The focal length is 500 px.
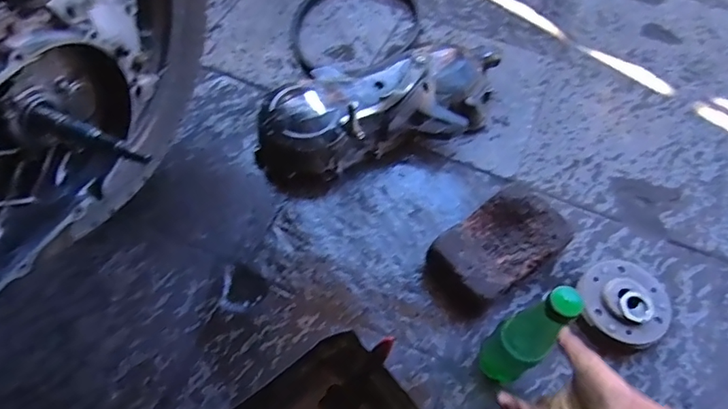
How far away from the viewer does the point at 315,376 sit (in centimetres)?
60.3

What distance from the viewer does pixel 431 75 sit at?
2.505ft

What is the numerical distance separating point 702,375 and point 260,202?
61.5 cm

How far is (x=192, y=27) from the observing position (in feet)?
2.167

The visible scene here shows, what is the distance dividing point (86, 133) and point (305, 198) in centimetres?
35.2

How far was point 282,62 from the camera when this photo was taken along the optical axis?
2.832 ft

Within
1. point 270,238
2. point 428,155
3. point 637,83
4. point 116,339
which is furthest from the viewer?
point 637,83

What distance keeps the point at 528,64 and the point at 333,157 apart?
40.4cm

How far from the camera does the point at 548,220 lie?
0.664 metres

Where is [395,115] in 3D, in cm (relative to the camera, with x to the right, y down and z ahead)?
(4.6, -13.0, 72.8)

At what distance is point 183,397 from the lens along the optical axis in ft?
1.912

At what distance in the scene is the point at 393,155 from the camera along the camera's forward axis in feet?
2.543

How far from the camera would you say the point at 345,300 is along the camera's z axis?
2.139 feet

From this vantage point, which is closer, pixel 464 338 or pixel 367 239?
pixel 464 338

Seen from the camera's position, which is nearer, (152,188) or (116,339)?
(116,339)

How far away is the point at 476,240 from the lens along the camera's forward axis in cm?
66.7

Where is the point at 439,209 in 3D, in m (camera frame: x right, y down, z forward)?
(0.109, 0.007, 0.722)

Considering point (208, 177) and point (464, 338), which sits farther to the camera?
point (208, 177)

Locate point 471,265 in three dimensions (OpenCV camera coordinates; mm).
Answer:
(136, 78, 629)

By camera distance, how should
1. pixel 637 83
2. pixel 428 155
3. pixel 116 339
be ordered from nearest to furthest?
pixel 116 339
pixel 428 155
pixel 637 83

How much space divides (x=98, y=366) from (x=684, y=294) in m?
0.752

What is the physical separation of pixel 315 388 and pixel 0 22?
0.469 meters

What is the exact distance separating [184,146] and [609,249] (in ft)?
2.112
